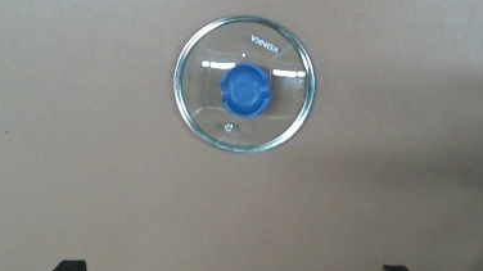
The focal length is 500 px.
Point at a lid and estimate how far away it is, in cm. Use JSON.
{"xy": [244, 85], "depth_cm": 56.8}
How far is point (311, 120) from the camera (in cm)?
63.5
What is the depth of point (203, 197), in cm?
64.6
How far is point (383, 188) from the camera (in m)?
0.655
